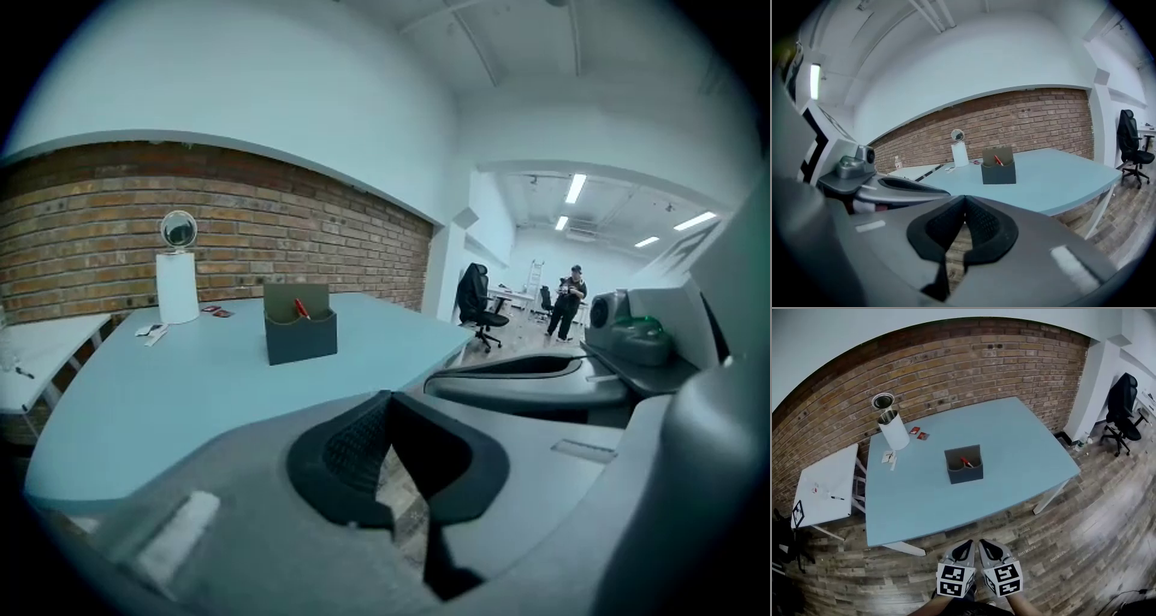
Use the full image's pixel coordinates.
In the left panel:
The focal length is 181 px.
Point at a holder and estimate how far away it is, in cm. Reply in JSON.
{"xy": [300, 328], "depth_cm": 35.5}
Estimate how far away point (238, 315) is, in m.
0.53
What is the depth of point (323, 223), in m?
0.91
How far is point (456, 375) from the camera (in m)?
0.10
